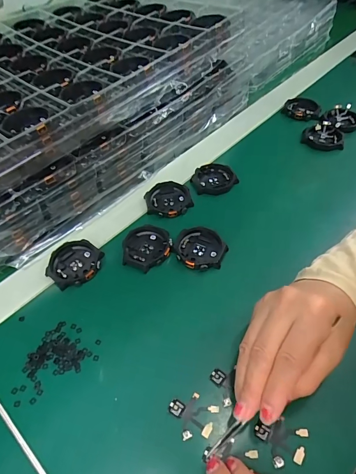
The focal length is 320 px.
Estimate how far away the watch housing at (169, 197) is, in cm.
38.2
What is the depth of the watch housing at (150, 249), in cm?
34.1
